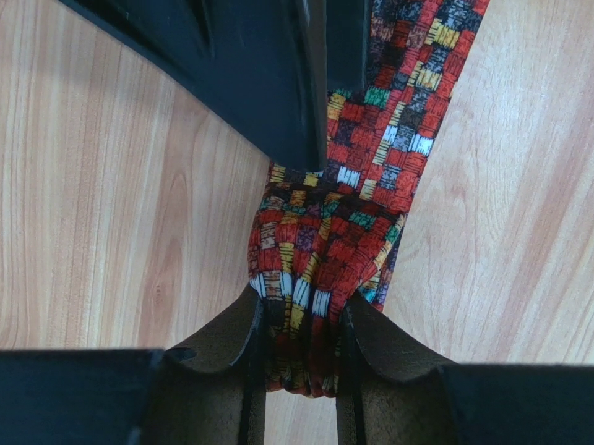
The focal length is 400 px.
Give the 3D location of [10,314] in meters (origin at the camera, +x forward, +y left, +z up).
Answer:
(0.187, 0.132, -0.043)

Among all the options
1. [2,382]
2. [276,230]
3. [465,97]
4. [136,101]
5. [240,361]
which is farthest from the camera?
[136,101]

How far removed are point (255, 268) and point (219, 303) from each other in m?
0.058

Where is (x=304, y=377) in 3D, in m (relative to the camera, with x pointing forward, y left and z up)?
(0.112, -0.002, -0.044)

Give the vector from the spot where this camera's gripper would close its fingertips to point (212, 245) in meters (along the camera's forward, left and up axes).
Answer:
(0.016, 0.038, 0.011)

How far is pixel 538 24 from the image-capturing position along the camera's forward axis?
13.4 centimetres

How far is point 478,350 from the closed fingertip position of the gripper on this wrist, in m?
0.074

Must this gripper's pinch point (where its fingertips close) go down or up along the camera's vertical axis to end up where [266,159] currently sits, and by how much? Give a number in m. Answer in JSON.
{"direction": "up", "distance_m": 0.045}

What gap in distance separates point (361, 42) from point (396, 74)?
0.85 inches

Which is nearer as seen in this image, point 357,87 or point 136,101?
point 357,87

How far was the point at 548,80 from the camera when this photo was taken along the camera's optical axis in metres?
0.136

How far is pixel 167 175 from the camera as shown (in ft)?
0.537

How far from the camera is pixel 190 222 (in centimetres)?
16.5

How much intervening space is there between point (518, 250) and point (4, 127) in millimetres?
214

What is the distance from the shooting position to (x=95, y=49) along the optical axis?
16.1 centimetres

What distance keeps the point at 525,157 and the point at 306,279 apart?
0.303 ft

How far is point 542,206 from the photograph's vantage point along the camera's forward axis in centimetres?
14.2

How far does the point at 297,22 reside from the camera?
0.069m

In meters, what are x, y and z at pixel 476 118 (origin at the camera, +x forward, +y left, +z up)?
(0.141, -0.064, 0.037)

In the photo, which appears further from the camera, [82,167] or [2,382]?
[82,167]

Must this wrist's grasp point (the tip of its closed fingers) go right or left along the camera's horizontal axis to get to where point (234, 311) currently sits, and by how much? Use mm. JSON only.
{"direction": "left", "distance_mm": 19}

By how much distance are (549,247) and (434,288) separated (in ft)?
0.143

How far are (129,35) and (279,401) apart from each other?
0.147m

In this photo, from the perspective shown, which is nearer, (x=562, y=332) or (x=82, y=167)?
(x=562, y=332)

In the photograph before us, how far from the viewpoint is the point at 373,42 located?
13.5cm

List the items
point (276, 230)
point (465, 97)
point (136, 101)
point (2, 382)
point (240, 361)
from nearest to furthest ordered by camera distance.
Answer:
1. point (2, 382)
2. point (240, 361)
3. point (276, 230)
4. point (465, 97)
5. point (136, 101)

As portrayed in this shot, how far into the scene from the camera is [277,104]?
8.6 cm
